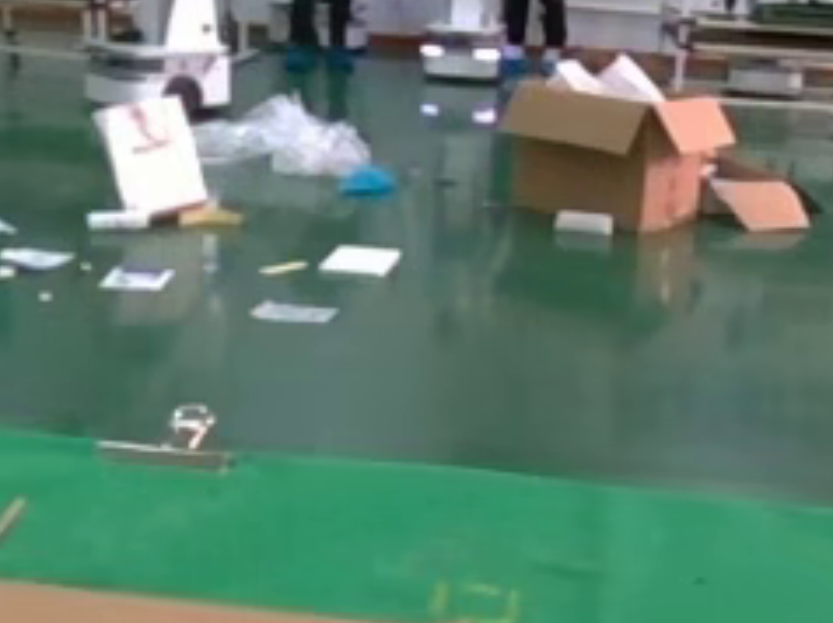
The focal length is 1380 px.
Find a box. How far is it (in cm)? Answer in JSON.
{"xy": [621, 159], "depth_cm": 404.9}
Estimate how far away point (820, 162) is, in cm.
498.8
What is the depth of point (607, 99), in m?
4.025
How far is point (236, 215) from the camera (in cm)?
397.6
